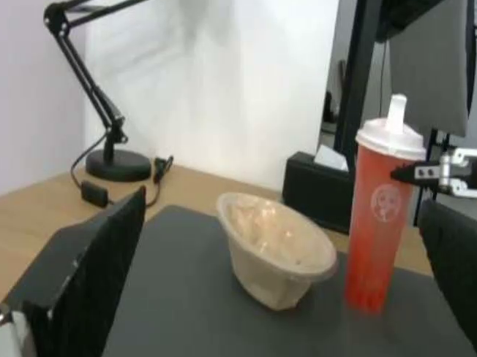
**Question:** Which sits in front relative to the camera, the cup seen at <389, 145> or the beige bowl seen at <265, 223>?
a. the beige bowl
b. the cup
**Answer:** b. the cup

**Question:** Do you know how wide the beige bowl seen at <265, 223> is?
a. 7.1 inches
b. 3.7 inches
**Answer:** a. 7.1 inches

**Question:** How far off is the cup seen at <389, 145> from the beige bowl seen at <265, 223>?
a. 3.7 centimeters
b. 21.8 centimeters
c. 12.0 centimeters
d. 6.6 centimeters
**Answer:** b. 21.8 centimeters

